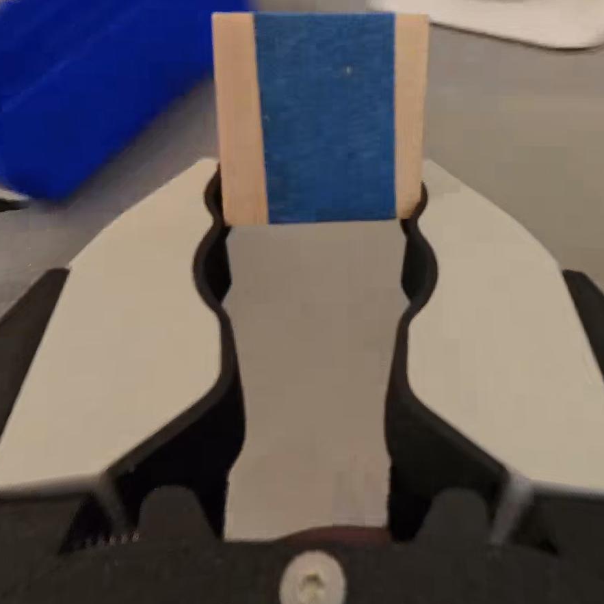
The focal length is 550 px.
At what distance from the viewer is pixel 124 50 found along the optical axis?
0.44m

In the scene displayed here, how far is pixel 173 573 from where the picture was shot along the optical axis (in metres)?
0.06

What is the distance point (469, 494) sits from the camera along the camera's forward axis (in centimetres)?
6.4

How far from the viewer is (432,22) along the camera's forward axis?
17.66 inches

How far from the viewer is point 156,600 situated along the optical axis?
54mm

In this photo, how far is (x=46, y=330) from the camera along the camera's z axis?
0.274 feet

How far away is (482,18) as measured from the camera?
0.42 m
